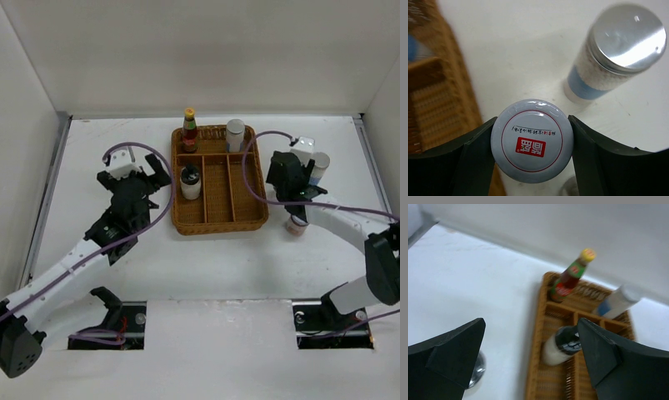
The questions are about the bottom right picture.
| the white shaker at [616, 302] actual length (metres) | 0.127 |
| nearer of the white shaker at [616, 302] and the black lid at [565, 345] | black lid |
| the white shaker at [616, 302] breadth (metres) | 0.059 |
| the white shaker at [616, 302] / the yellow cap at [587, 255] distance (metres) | 0.152 |
